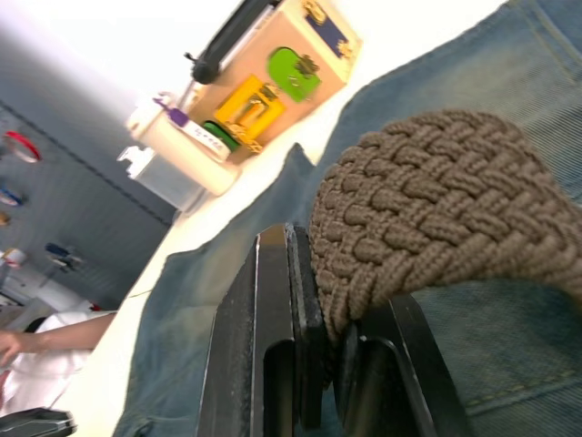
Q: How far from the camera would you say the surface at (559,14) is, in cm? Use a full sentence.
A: The distance between the lens and the surface at (559,14) is 21.0cm.
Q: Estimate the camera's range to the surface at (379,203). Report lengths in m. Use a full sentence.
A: From the lens, the surface at (379,203) is about 0.061m away.
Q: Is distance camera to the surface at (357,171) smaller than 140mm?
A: yep
